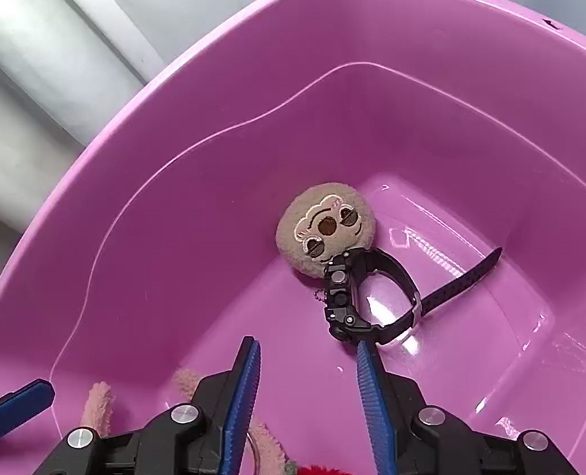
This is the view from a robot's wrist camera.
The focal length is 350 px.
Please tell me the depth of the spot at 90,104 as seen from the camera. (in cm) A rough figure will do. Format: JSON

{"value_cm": 30}

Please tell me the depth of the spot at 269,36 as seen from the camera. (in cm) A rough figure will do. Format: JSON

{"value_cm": 17}

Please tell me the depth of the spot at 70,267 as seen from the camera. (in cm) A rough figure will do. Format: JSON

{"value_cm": 18}

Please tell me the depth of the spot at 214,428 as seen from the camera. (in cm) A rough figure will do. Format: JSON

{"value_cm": 7}

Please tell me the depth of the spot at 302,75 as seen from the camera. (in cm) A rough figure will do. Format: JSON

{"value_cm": 20}

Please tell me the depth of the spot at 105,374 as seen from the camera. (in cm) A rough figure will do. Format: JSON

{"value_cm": 23}

